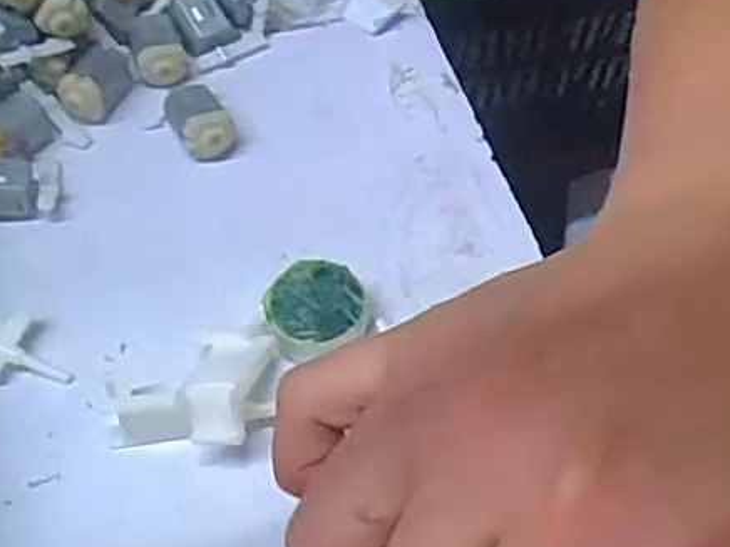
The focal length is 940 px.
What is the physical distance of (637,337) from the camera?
0.166m

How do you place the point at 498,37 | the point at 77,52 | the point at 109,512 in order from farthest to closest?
the point at 498,37, the point at 77,52, the point at 109,512

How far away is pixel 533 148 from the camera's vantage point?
3.620 ft

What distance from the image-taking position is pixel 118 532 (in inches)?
10.51

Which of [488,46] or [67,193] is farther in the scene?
[488,46]

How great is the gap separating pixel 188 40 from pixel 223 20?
1.6cm

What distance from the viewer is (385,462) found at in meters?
0.179

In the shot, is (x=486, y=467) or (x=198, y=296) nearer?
(x=486, y=467)

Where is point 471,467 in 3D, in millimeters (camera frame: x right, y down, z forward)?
(18, 34, 162)

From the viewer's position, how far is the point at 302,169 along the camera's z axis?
36.0cm

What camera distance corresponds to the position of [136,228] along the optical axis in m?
0.337

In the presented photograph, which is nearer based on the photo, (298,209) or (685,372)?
(685,372)

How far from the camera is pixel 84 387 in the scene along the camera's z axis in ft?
0.965

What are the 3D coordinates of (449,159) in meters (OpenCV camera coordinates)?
(0.033, -0.044, 0.365)

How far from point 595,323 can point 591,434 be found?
2.7 centimetres

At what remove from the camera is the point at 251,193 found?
0.352 meters

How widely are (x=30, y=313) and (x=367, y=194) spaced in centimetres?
12.5

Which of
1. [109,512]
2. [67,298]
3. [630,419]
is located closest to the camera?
[630,419]

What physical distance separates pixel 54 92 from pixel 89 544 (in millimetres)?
177

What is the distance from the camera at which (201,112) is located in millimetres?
351

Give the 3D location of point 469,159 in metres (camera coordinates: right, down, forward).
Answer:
(0.041, -0.044, 0.365)

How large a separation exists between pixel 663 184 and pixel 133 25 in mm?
251

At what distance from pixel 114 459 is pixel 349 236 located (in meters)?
0.113
